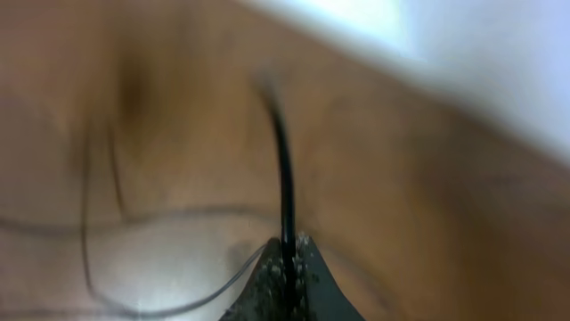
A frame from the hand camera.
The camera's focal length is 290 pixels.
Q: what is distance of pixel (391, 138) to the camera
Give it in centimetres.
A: about 40.6 cm
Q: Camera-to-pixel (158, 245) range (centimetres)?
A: about 37.6 cm
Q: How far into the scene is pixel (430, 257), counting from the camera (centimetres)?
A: about 36.7 cm
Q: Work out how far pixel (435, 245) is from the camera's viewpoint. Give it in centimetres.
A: about 37.1 cm
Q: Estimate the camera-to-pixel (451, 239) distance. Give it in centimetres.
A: about 37.2 cm
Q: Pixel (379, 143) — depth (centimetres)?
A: about 40.5 cm
